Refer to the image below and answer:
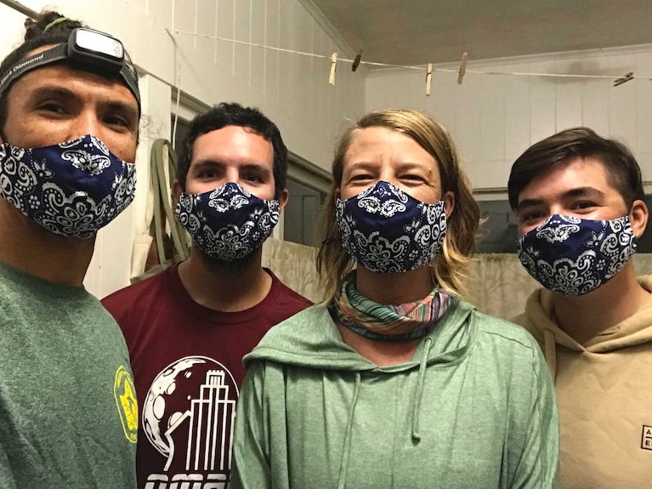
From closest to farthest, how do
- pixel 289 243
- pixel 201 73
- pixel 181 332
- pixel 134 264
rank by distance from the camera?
1. pixel 181 332
2. pixel 134 264
3. pixel 201 73
4. pixel 289 243

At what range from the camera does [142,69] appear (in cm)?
162

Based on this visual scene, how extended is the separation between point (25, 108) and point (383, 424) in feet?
2.45

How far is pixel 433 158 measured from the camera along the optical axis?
1.10 m

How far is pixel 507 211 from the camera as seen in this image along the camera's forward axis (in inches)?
130

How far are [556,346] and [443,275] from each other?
409 millimetres

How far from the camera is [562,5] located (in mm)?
2634

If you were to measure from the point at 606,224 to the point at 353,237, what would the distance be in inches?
21.8

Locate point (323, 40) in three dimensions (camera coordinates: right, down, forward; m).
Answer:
(-0.01, -1.02, 2.87)

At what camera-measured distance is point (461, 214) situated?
1.20 m

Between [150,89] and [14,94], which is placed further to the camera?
[150,89]

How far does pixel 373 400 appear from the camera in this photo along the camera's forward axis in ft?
3.19

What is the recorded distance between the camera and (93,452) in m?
0.85

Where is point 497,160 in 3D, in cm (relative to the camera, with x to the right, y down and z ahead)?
(97, -47, 324)

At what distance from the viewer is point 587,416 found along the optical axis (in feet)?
4.03

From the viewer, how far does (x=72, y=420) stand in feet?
2.71

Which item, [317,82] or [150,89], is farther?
[317,82]

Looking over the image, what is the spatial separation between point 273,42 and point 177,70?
73 cm

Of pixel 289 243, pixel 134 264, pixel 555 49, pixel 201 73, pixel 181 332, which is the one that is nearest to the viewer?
pixel 181 332

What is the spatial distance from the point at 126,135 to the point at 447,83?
8.90 feet

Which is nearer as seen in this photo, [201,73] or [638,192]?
[638,192]

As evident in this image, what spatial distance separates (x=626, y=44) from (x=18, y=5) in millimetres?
2900

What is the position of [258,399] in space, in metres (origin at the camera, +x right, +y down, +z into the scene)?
(-0.12, 0.27, 1.01)
